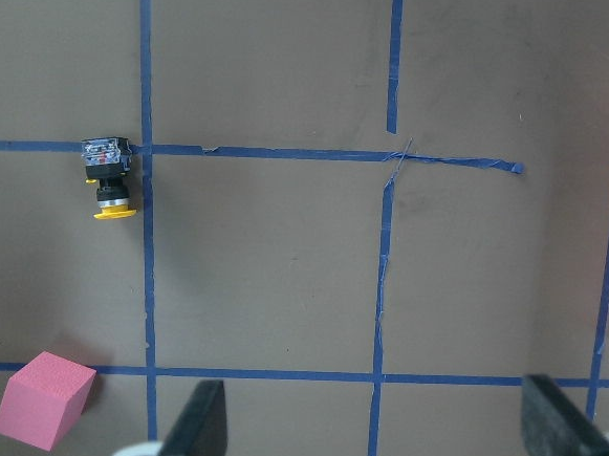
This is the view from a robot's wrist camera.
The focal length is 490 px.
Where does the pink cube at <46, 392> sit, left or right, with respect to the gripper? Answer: Left.
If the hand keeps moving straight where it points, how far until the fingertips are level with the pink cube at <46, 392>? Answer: Around 28.5 cm.
